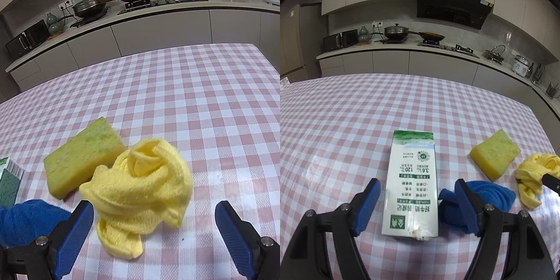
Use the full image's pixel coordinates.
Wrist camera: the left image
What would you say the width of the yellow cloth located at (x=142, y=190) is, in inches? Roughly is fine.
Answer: Close to 3 in.
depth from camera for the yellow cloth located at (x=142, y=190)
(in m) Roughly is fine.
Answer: About 0.11 m from the camera.
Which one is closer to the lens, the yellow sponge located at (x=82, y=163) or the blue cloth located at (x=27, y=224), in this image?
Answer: Pretty sure it's the blue cloth.
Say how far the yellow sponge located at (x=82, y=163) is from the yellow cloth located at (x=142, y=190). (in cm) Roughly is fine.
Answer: Just about 10 cm.
